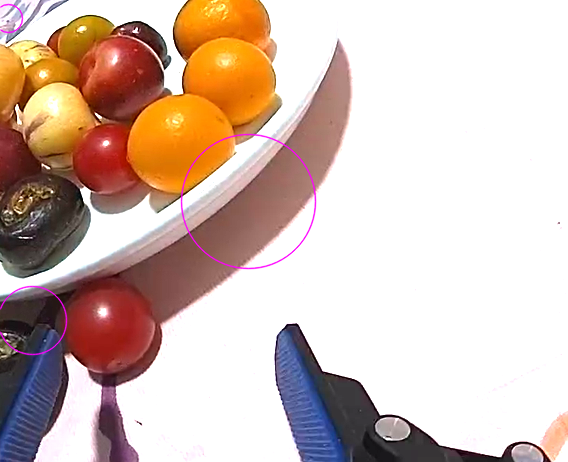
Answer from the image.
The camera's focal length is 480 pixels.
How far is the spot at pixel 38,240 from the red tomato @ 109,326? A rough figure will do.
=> 0.05 m
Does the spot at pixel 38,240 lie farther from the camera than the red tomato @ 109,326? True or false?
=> True
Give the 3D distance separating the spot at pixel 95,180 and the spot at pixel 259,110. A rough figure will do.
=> 0.07 m
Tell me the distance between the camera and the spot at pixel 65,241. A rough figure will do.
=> 0.18 m
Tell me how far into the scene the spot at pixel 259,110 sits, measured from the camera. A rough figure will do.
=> 0.18 m
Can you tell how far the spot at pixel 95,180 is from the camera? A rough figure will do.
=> 0.17 m
